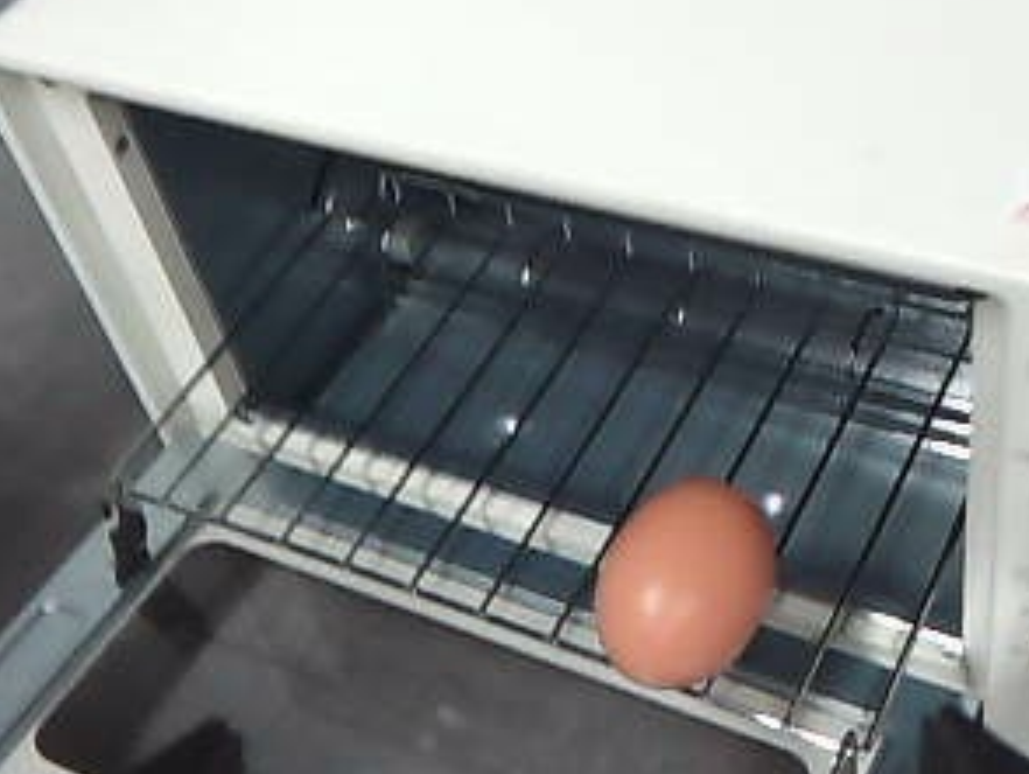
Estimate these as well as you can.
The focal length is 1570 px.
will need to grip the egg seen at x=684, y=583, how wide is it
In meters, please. 0.048
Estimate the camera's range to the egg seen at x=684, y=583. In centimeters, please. 41.0
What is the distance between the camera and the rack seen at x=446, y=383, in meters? 0.590
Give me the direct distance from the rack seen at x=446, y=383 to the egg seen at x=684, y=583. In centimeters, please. 20.3
